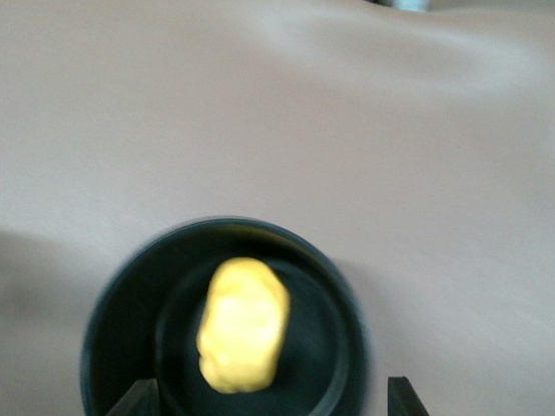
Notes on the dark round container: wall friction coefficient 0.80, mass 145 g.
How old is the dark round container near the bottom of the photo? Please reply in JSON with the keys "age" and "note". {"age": null, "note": "The photo doesn't show how old the container is."}
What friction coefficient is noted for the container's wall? The noted friction coefficient for the container's wall is 0.80.
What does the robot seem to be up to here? Placing or picking up a yellow item
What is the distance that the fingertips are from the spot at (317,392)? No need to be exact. About 13 cm
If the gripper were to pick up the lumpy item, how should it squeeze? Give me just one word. Gently
